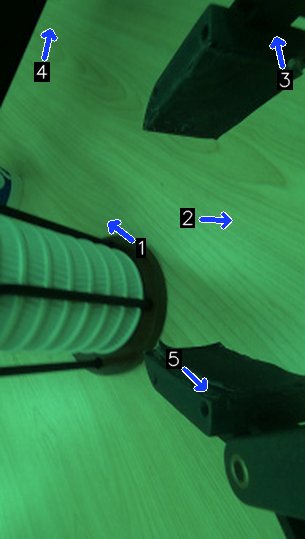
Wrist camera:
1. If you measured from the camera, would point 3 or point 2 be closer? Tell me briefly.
It looks like point 3 is nearer.
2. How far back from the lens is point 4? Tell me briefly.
Somewhere near 43.7 centimeters.
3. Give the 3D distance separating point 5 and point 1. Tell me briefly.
Roughly 24.0 centimeters in a straight line.
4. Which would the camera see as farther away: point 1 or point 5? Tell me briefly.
Point 1 is farther.
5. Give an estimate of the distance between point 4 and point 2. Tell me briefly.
About 39.0 centimeters, straight-line.
